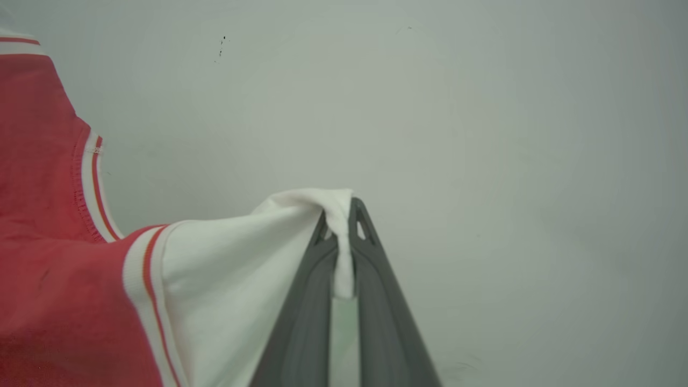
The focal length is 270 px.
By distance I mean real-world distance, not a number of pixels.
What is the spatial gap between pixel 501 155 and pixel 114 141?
0.77 m

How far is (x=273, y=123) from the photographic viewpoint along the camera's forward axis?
487 mm

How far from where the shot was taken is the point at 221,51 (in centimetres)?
47.7

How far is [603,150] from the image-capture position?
15.04 inches

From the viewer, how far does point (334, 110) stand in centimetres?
46.4

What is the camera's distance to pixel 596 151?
385mm

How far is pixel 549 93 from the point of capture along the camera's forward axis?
388 mm

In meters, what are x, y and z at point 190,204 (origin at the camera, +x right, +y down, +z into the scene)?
(-0.322, 0.030, 0.550)

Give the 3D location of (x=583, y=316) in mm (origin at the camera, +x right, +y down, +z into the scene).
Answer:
(430, 225, 447)

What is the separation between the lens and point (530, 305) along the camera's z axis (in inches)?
18.21

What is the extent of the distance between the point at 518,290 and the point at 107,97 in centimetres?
89.9

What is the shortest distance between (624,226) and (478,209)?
0.712ft

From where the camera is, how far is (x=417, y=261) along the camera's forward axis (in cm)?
48.7

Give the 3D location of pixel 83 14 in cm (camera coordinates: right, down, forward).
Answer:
(-53.9, -36.5, 51.1)

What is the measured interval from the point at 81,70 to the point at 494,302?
37.86 inches

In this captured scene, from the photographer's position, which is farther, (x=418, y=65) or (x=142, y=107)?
(x=142, y=107)

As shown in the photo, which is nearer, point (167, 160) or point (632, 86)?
point (632, 86)

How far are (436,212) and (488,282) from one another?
162mm

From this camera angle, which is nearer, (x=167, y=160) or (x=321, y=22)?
(x=321, y=22)

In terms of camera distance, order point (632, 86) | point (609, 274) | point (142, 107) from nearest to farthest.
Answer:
point (632, 86) → point (609, 274) → point (142, 107)

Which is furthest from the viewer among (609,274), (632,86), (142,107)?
(142,107)

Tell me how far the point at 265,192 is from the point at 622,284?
0.64m

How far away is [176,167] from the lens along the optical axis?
540 millimetres
